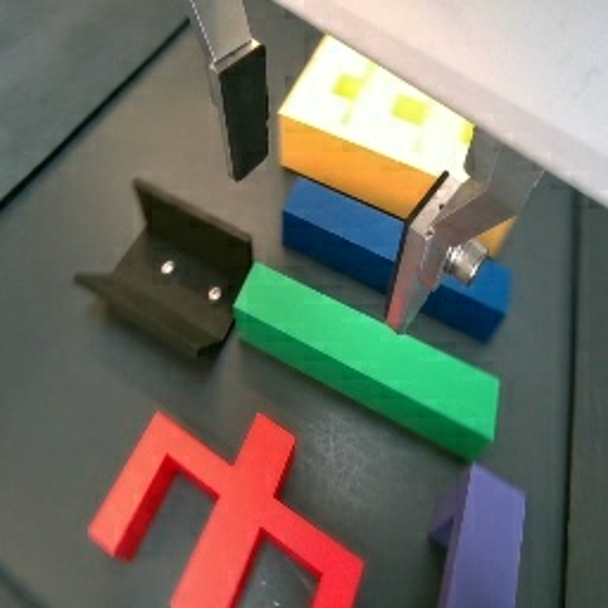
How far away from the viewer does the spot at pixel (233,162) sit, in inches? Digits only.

6.2

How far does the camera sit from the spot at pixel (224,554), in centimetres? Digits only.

22.0

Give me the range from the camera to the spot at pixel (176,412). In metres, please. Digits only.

0.288

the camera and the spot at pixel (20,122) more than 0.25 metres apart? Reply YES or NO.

YES

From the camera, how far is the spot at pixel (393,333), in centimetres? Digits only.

28.1

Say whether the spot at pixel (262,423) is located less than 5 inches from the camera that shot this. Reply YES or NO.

NO

